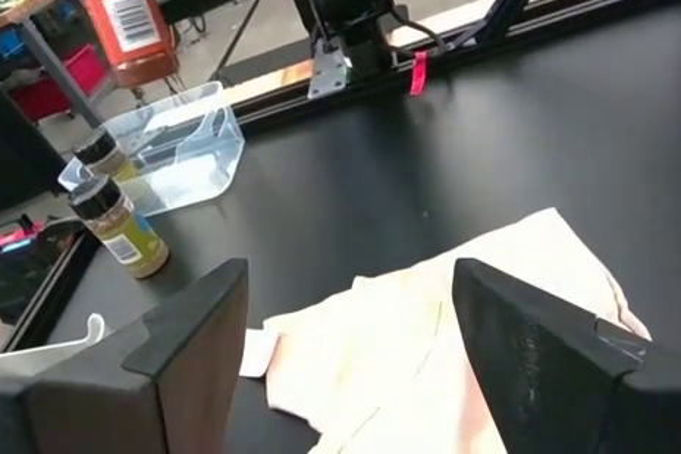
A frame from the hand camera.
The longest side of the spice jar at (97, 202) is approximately 0.111 metres.
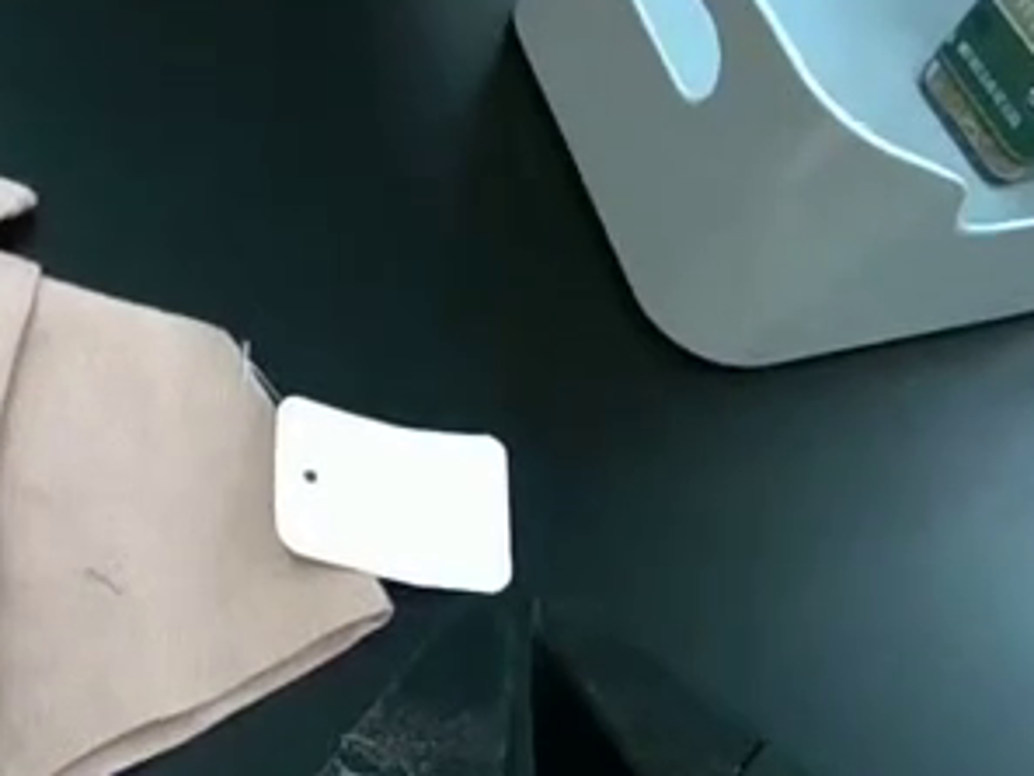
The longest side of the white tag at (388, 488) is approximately 0.048 metres.
